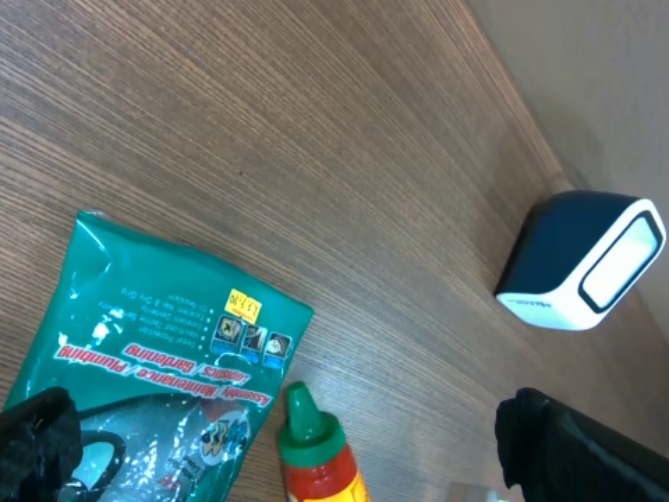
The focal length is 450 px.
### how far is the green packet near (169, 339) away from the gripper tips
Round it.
5 in.

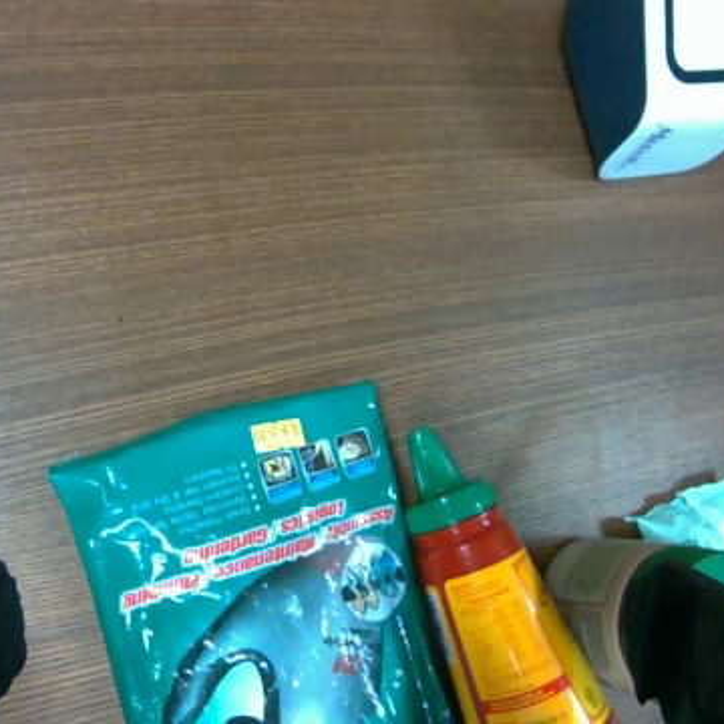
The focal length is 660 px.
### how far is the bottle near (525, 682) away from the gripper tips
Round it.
8 in.

